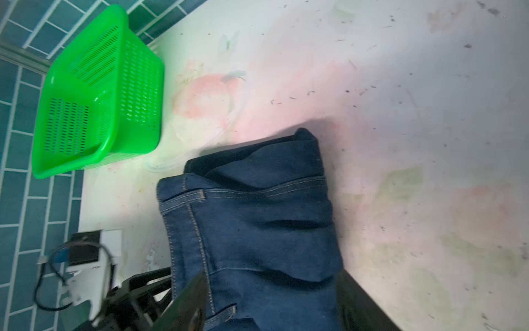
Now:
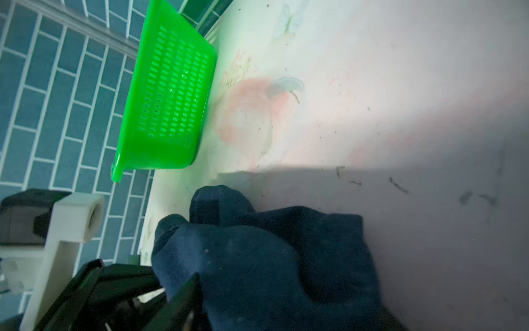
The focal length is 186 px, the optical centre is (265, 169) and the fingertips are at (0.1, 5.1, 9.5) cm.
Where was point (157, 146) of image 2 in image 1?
[134, 129]
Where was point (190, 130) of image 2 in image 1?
[155, 118]
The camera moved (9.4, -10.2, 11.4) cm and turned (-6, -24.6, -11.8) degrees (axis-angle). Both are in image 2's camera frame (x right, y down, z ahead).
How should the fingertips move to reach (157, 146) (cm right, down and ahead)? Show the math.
Same point in image 1: (134, 129)
Lens distortion: small
Corrected for the turn = (134, 129) rotated by (6, 24.6, 11.8) degrees = (238, 101)
Parallax in x = 238 − 157 = 81 px
Pixels from centre = 238 − 265 = -27 px
Depth = (focal length × move right − pixels from centre × move ahead) ÷ parallax = (186 × 9.4 − (-27) × 11.4) ÷ 81 = (1748.4 − (-307.8)) ÷ 81 = 2056.2 ÷ 81 = 25.4 cm
Right of the camera ≈ -14.8 cm
Down from the camera ≈ -3.0 cm
Offset = (right, down, depth) − fingertips = (-14.8, -3.0, 25.4) − (0.1, 5.1, 9.5) = (-14.9, -8.1, 15.9) cm
Would the fingertips close on that exact spot? no
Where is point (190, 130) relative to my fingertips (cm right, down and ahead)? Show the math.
Same point in image 1: (155, 118)
Lens distortion: small
Corrected for the turn = (155, 118) rotated by (6, 24.6, 11.8) degrees = (256, 92)
Parallax in x = 256 − 190 = 66 px
Pixels from centre = 256 − 265 = -9 px
Depth = (focal length × move right − pixels from centre × move ahead) ÷ parallax = (186 × 9.4 − (-9) × 11.4) ÷ 66 = (1748.4 − (-102.6)) ÷ 66 = 1851 ÷ 66 = 28.0 cm
Right of the camera ≈ -11.3 cm
Down from the camera ≈ -5.5 cm
Offset = (right, down, depth) − fingertips = (-11.3, -5.5, 28.0) − (0.1, 5.1, 9.5) = (-11.4, -10.6, 18.5) cm
Would the fingertips close on that exact spot? no
